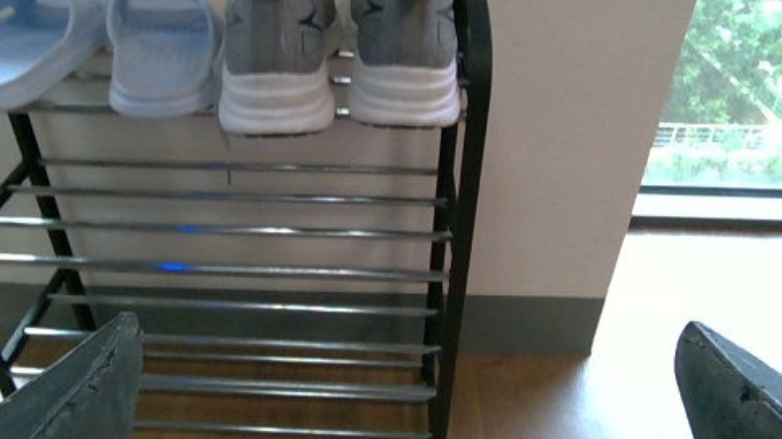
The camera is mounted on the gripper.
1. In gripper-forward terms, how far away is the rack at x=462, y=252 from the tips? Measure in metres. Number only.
0.337
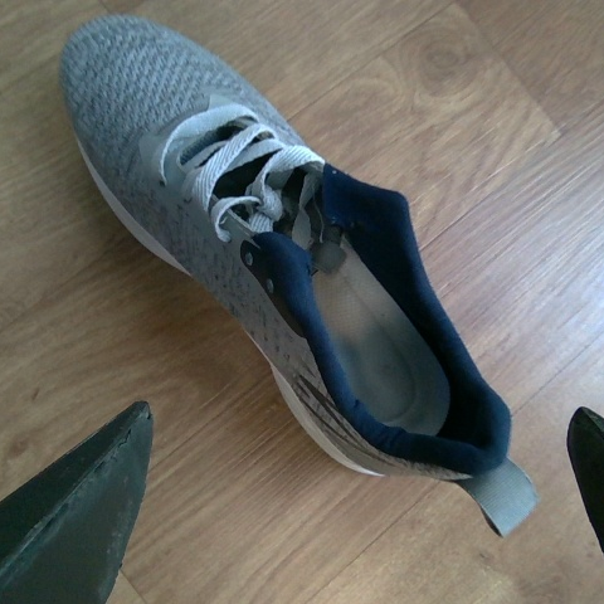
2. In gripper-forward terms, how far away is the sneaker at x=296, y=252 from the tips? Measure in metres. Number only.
0.082
